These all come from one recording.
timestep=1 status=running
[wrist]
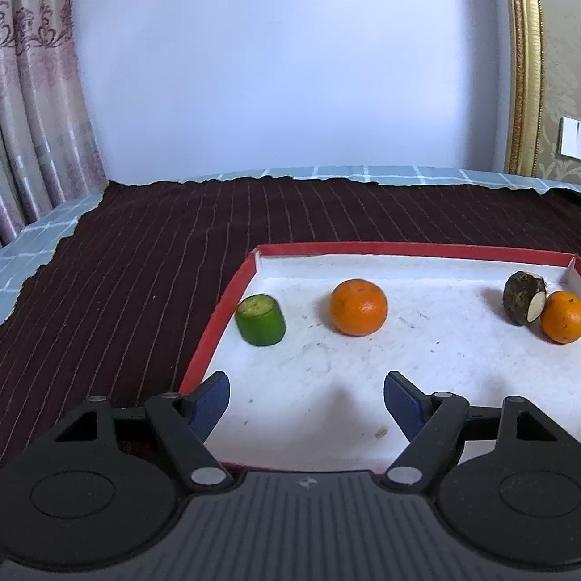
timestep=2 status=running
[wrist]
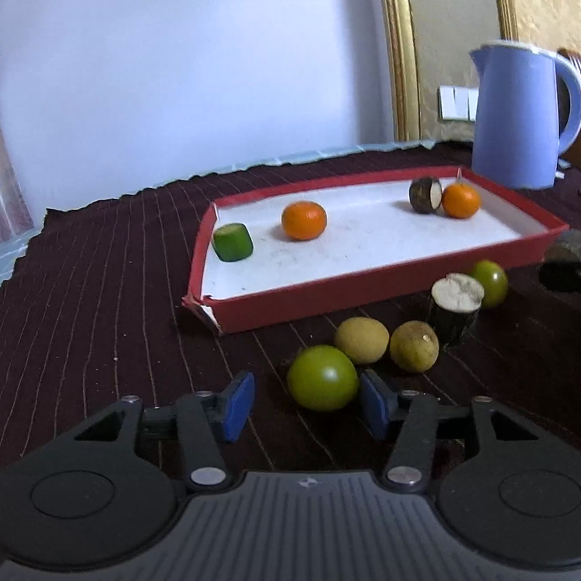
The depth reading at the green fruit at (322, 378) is 14.0 cm.
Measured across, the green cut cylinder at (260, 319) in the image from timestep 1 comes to 3.3 cm.
